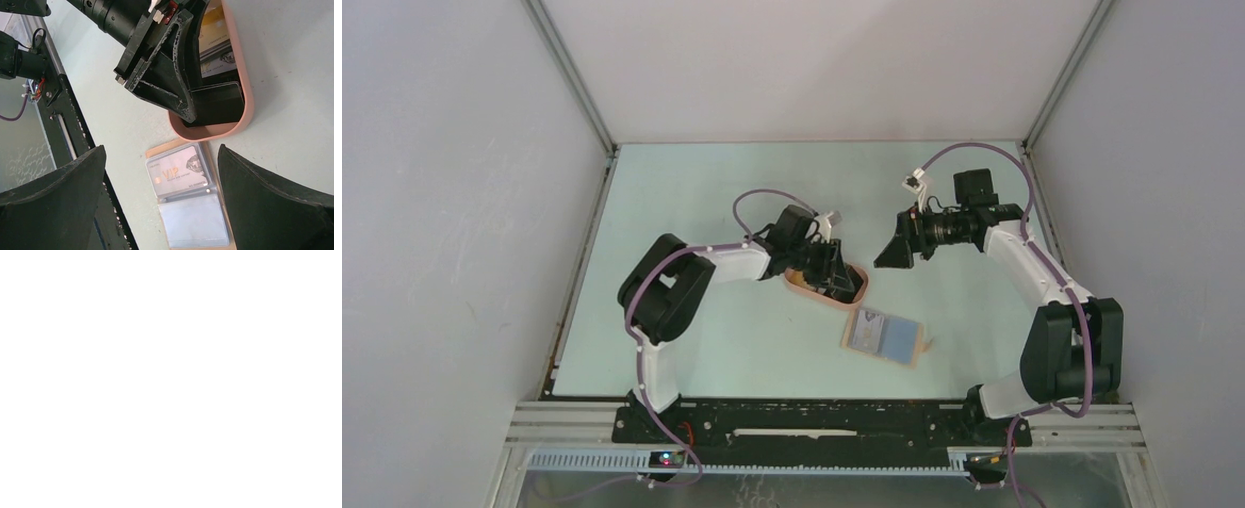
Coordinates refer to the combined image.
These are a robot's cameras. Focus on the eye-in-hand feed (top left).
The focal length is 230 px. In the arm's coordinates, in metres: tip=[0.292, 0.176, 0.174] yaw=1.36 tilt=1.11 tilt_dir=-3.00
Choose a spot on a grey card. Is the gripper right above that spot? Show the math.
Grey card: pixel (183, 176)
Spot straight below the gripper: (236, 151)
Offset right in the image ≈ -0.071 m
Offset up in the image ≈ -0.034 m
Image right, in the arm's axes = (cos(yaw), sin(yaw)) = (cos(1.36), sin(1.36)) = (0.209, 0.978)
Image up, in the arm's axes = (-sin(yaw), cos(yaw)) = (-0.978, 0.209)
Move = offset right × image right + offset up × image up = -0.071 × (0.209, 0.978) + (-0.034) × (-0.978, 0.209) = (0.018, -0.077) m
Goal = tip + move = (0.292, 0.176) + (0.018, -0.077) = (0.310, 0.099) m
Distance to move = √(0.018² + (-0.077)²) = 0.079 m
Lined up (within 0.02 m)? 0.079 ≥ 0.02, so no
